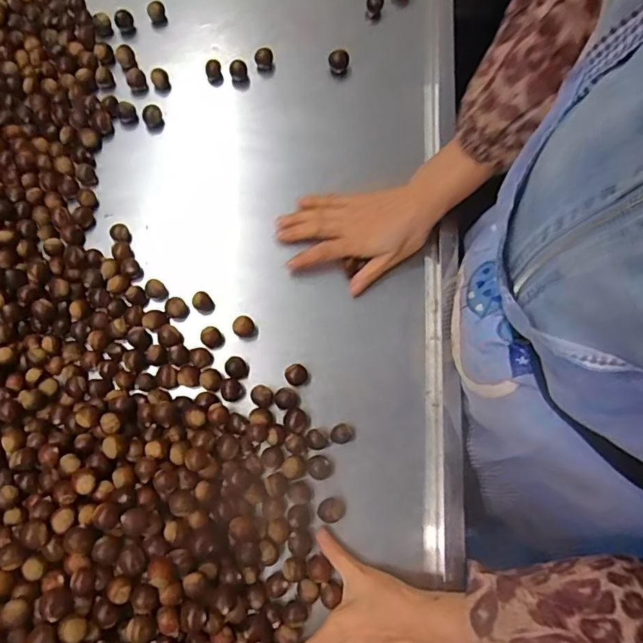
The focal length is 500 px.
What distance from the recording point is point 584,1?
1.318 feet

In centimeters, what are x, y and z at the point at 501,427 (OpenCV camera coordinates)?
(14.5, 8.9, 45.1)

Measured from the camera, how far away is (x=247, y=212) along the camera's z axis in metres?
0.57

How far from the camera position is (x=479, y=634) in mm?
388

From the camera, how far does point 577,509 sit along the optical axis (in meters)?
0.45

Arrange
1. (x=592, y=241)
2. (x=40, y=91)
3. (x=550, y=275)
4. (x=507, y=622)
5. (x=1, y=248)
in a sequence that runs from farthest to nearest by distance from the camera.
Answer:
(x=40, y=91) > (x=1, y=248) > (x=507, y=622) > (x=550, y=275) > (x=592, y=241)

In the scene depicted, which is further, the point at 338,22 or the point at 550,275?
the point at 338,22

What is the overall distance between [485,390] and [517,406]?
28 millimetres

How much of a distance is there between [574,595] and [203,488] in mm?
296

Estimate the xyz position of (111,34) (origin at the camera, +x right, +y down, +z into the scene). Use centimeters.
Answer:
(-26.6, -36.0, 60.3)

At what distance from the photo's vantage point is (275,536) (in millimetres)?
473

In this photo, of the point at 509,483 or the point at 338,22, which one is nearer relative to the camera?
the point at 509,483

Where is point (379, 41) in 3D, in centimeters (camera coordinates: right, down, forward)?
(6.3, -33.3, 62.2)

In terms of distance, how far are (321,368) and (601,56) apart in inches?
13.53

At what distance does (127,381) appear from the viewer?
49.9 centimetres

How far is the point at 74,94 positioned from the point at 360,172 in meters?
0.35

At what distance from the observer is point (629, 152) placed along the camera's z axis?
0.778 feet

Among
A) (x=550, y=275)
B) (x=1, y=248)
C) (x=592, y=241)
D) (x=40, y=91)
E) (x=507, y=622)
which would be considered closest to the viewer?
(x=592, y=241)

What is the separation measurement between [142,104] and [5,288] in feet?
0.90

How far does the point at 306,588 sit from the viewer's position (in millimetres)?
467

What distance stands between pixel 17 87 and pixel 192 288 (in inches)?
13.14

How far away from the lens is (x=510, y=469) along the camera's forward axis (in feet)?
1.59

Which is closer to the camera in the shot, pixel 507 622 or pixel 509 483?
pixel 507 622
